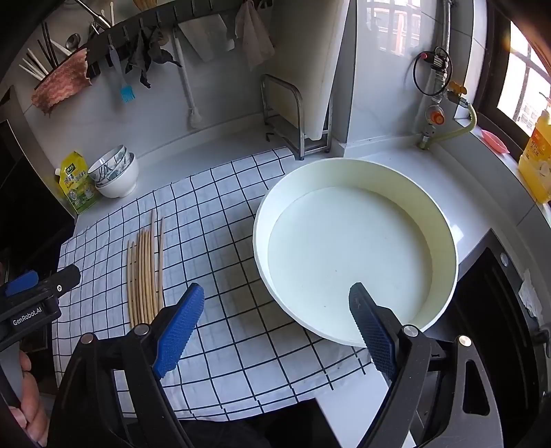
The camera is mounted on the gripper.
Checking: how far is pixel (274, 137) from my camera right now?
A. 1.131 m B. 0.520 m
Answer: B.
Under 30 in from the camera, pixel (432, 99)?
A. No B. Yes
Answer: B.
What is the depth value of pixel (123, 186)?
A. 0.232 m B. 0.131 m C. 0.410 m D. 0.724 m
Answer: C.
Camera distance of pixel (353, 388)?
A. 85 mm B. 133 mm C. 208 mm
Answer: C.
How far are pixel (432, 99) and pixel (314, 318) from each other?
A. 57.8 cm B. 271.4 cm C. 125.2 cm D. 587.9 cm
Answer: A.
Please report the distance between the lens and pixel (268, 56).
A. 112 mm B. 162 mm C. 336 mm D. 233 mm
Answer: C.
